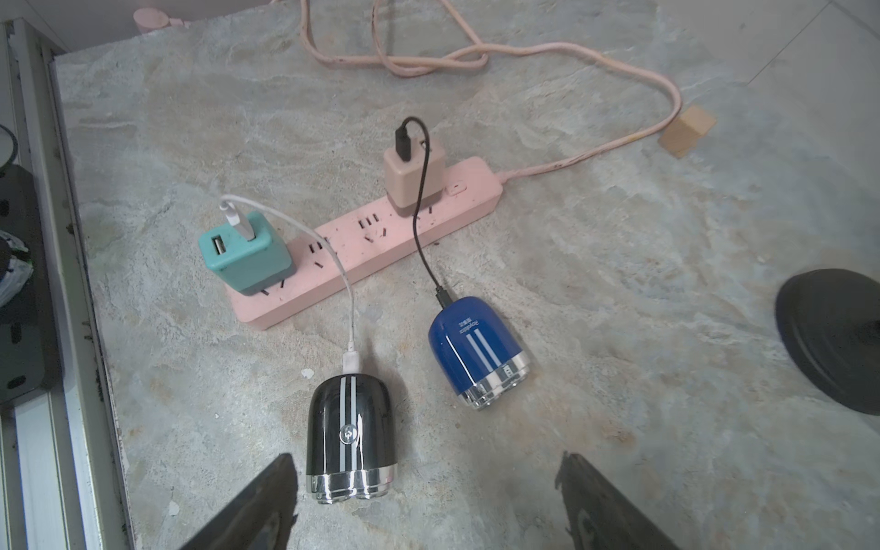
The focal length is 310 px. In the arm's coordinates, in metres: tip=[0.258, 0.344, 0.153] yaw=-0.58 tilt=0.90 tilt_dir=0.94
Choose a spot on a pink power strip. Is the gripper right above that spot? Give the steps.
Pink power strip: pixel (371, 239)
Spot straight below the gripper: (415, 456)
Offset right in the picture ~ -0.040 m
Offset up in the picture ~ 0.143 m
Picture right, in the arm's axes = (cos(yaw), sin(yaw)) = (cos(-0.58), sin(-0.58)) = (0.836, -0.548)
Picture up, in the arm's axes = (-sin(yaw), cos(yaw)) = (0.548, 0.836)
Move = offset right * picture right + offset up * picture up = -0.040 * (0.836, -0.548) + 0.143 * (0.548, 0.836) = (0.045, 0.141) m
New position = tip + move = (0.258, 0.344) + (0.045, 0.141) = (0.303, 0.485) m
Distance to move = sqrt(0.045**2 + 0.141**2) = 0.148 m
Lined up (within 0.02 m)? 0.148 >= 0.02, so no
